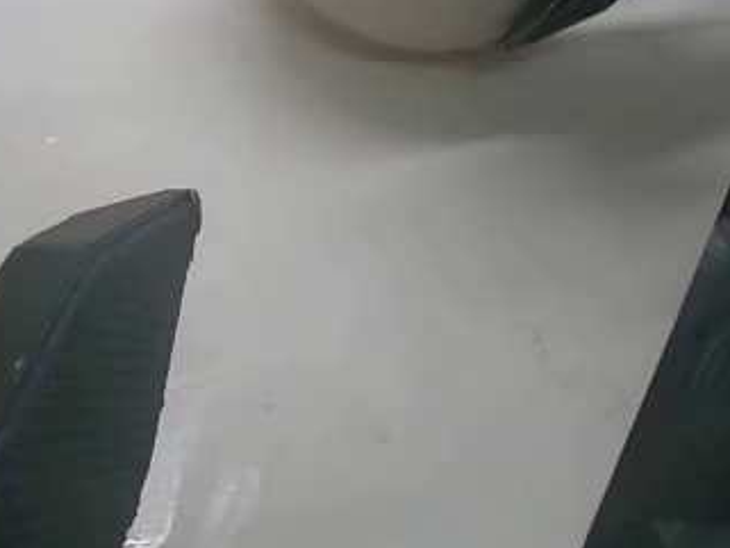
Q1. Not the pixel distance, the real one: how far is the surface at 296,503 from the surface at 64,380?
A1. They're about 0.163m apart.

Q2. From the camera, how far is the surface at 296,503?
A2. Depth: 0.225m.

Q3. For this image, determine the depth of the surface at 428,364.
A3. It's 0.251m away.

